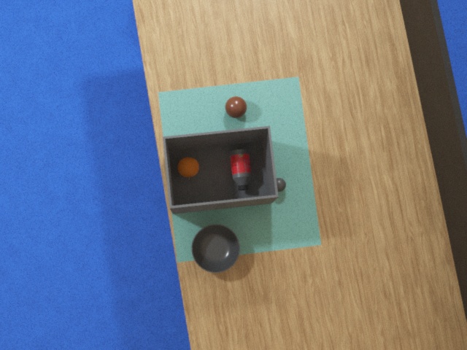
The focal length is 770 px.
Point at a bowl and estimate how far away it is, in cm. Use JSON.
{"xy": [215, 248], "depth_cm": 230.1}
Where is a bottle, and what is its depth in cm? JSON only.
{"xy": [241, 168], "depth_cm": 227.8}
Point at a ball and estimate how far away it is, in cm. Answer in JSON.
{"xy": [236, 107], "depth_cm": 229.3}
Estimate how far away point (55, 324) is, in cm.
287.6
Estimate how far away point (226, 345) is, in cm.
227.2
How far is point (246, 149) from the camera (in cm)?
229.4
